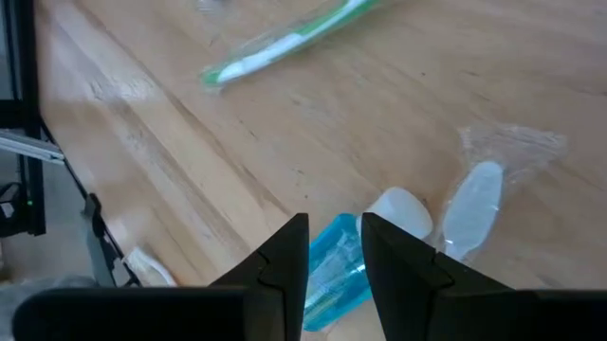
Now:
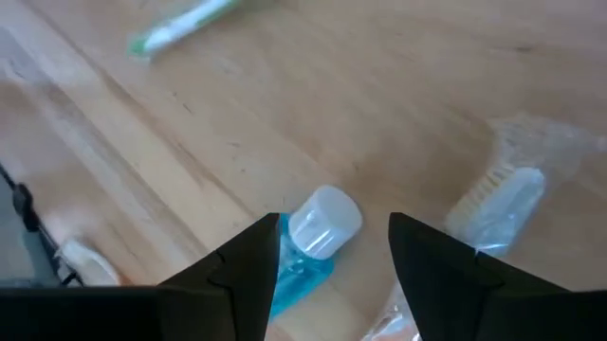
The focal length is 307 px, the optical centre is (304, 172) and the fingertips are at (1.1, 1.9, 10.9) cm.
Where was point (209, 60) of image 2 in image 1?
[278, 92]
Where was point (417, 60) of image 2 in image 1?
[493, 99]
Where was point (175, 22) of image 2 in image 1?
[249, 58]
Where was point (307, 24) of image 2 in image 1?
[379, 62]
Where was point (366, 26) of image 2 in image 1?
[439, 66]
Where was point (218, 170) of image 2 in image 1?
[279, 193]
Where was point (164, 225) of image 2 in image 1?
[224, 241]
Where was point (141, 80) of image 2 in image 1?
[210, 108]
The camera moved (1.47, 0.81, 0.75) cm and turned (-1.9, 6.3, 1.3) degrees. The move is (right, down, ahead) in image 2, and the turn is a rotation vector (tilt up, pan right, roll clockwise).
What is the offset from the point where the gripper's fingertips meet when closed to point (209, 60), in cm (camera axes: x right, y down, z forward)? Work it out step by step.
Same point in image 1: (278, 92)
Lens distortion: small
Corrected for the turn = (278, 92) rotated by (1.9, -6.3, -1.3) degrees = (241, 81)
Shift in x = 241 - 209 = 32 px
Pixels from centre = 241 - 304 = -63 px
Depth = (focal length * move right - pixels from centre * move ahead) / shift = (307 * 1.47 - (-63) * 0.75) / 32 = (451.29 - (-47.25)) / 32 = 498.54 / 32 = 15.6 cm
Right of the camera = (x - centre x) * depth / focal length = (209 - 304) * 15.6 / 307 = -4.8 cm
Down from the camera = (y - centre y) * depth / focal length = (60 - 172) * 15.6 / 307 = -5.7 cm
Offset = (right, down, depth) - fingertips = (-4.8, -5.7, 15.6) - (1.1, 1.9, 10.9) = (-5.9, -7.6, 4.7) cm
Between the fingers? no
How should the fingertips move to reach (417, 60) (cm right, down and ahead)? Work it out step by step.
Same point in image 1: (493, 99)
Lens distortion: small
Corrected for the turn = (493, 99) rotated by (1.9, -6.3, -1.3) degrees = (449, 89)
Shift in x = 449 - 417 = 32 px
Pixels from centre = 449 - 304 = 145 px
Depth = (focal length * move right - pixels from centre * move ahead) / shift = (307 * 1.47 - 145 * 0.75) / 32 = (451.29 - 108.75) / 32 = 342.54 / 32 = 10.7 cm
Right of the camera = (x - centre x) * depth / focal length = (417 - 304) * 10.7 / 307 = 3.9 cm
Down from the camera = (y - centre y) * depth / focal length = (60 - 172) * 10.7 / 307 = -3.9 cm
Offset = (right, down, depth) - fingertips = (3.9, -3.9, 10.7) - (1.1, 1.9, 10.9) = (2.8, -5.8, -0.2) cm
Between the fingers? no
